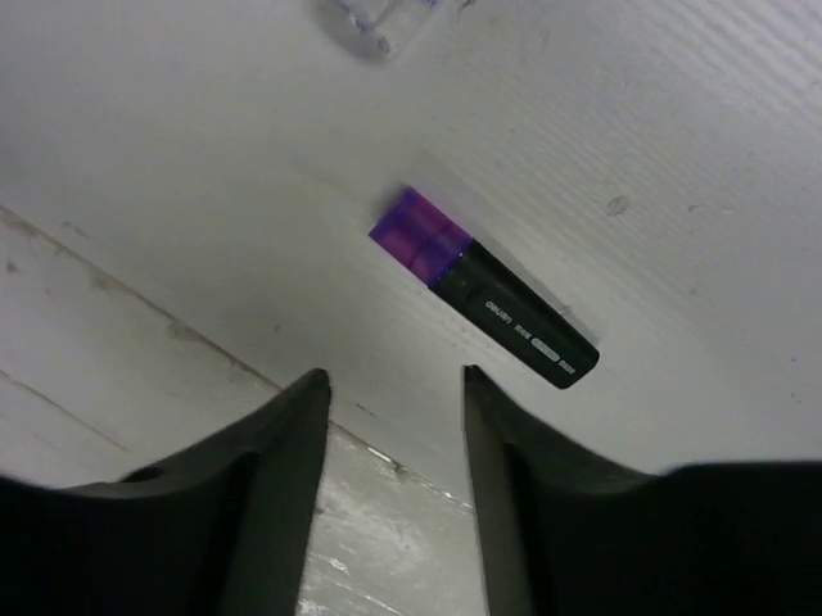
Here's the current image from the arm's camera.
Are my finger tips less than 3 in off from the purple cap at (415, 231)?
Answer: Yes
